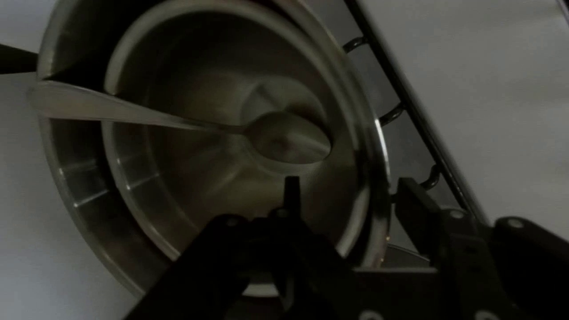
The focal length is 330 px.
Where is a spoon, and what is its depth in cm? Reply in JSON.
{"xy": [285, 137], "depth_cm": 23.9}
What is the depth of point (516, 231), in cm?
11.1
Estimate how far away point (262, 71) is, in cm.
21.3
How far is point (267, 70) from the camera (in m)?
0.212
